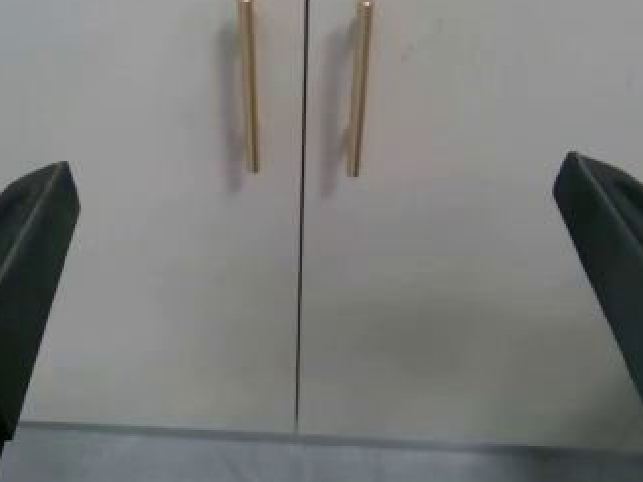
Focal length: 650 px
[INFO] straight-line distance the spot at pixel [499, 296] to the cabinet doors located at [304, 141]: 10.9 inches
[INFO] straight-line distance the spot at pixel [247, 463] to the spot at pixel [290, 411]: 6.2 inches
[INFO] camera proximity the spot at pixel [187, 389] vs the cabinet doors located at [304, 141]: The cabinet doors located at [304, 141]
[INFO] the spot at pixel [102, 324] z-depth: 27.1 inches
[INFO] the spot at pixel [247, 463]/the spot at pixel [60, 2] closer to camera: The spot at pixel [60, 2]
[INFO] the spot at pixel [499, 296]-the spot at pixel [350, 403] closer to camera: The spot at pixel [499, 296]
